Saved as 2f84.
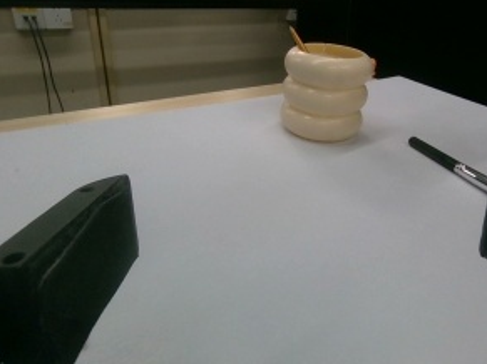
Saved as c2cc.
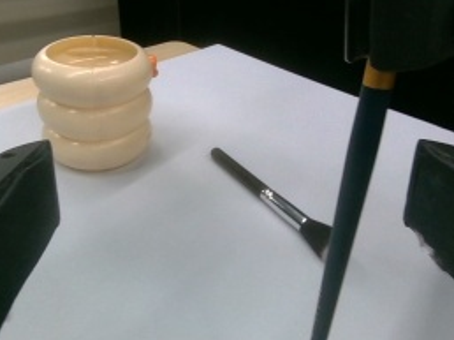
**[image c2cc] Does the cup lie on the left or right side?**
left

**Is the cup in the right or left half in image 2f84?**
right

